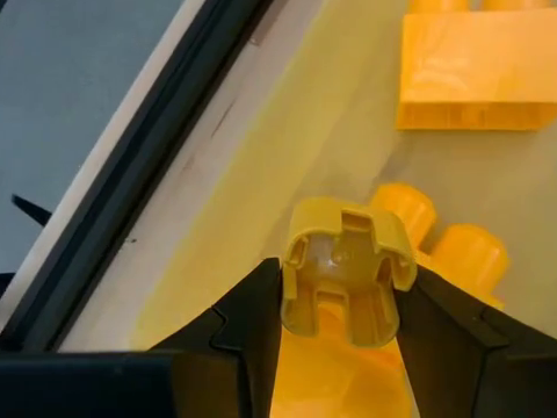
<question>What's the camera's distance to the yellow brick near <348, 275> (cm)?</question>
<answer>9.6 cm.</answer>
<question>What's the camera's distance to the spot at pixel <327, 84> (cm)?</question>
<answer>18.4 cm.</answer>
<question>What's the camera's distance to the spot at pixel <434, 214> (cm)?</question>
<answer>14.9 cm.</answer>
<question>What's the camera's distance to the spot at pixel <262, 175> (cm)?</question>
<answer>18.7 cm.</answer>
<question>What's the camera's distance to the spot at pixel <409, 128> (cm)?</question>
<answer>16.9 cm.</answer>
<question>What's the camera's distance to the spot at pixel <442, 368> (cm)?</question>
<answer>7.0 cm.</answer>
